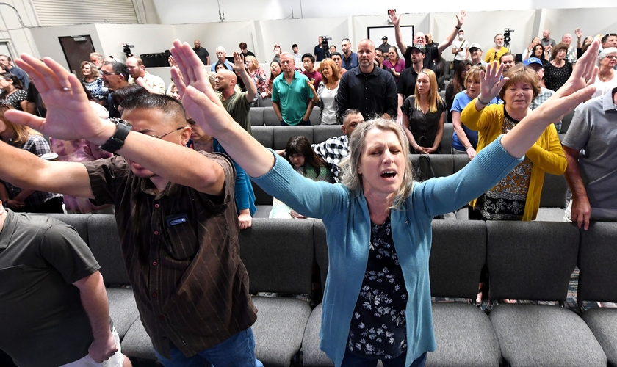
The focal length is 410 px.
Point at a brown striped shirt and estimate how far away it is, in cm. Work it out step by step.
Position in the image: (178, 256)
Opposite edges: (117, 156), (221, 341)
Apparent size = sqrt((221 - 117)**2 + (341 - 156)**2) = 212 px
Real size ~ 66.3 cm
Depth = focal length * real size / apparent size = 410 * 66.3 / 212 = 128.2 cm
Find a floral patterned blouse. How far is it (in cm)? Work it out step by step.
Position in the image: (380, 302)
Opposite edges: (377, 357), (388, 216)
Apparent size = sqrt((388 - 377)**2 + (357 - 216)**2) = 141 px
Real size ~ 46.6 cm
Depth = focal length * real size / apparent size = 410 * 46.6 / 141 = 135.5 cm
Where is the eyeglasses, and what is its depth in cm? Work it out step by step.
Position in the image: (166, 133)
Opposite edges: (145, 134), (183, 128)
Apparent size = sqrt((183 - 145)**2 + (134 - 128)**2) = 38 px
Real size ~ 11.7 cm
Depth = focal length * real size / apparent size = 410 * 11.7 / 38 = 126.2 cm
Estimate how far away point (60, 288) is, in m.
1.380
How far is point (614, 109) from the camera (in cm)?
184.1
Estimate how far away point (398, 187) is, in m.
1.258
